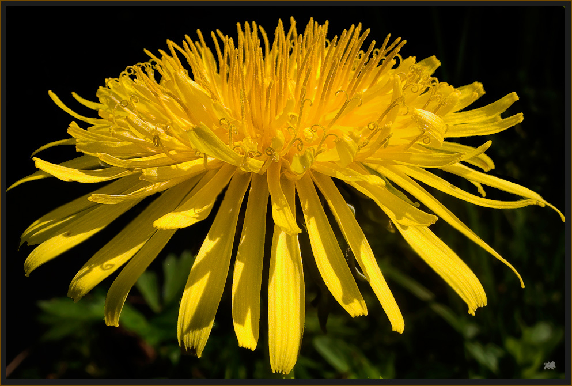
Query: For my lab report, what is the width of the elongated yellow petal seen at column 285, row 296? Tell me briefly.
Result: The elongated yellow petal seen at column 285, row 296 measures 0.3 cm across.
